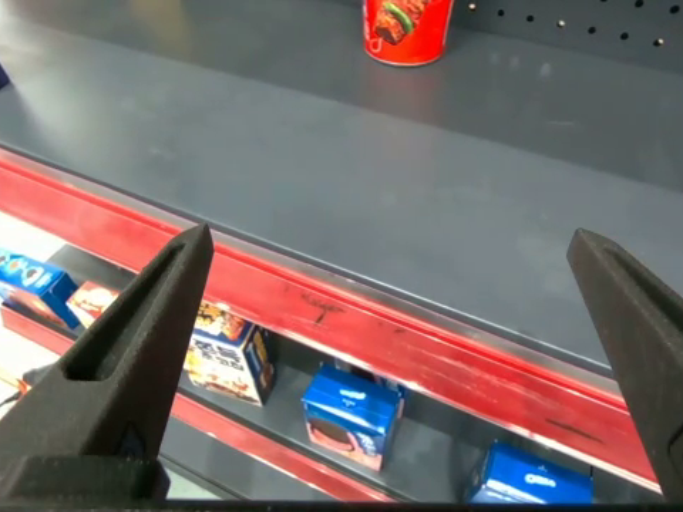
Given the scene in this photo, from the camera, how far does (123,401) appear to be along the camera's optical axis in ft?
0.247

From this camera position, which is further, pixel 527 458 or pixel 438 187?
pixel 527 458

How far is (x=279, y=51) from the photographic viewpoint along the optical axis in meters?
0.391

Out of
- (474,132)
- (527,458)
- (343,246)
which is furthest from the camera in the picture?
(527,458)

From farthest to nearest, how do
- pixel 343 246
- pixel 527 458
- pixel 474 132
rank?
pixel 527 458, pixel 474 132, pixel 343 246

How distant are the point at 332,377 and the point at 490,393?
0.289m

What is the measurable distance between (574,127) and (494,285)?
16.6cm

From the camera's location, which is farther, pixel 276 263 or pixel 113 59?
pixel 113 59

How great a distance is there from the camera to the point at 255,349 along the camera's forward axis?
0.518 metres

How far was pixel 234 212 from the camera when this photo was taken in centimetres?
28.0

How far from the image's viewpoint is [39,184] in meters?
0.315

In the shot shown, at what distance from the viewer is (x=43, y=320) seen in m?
0.682

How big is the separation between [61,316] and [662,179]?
70.5 cm

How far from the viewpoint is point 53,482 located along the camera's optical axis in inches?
2.35

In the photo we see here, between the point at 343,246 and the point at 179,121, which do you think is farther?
the point at 179,121

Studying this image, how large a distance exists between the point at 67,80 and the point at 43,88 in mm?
18

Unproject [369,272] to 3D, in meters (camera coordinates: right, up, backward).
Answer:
(0.016, -0.009, -0.253)

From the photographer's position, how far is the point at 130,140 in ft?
1.051

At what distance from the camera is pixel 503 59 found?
385mm

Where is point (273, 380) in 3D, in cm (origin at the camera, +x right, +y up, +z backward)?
(-8.4, -15.7, -58.6)

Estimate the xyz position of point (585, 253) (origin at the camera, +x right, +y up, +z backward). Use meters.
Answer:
(0.060, 0.001, -0.110)

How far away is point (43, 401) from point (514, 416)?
22.5 cm

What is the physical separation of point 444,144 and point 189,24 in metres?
0.264
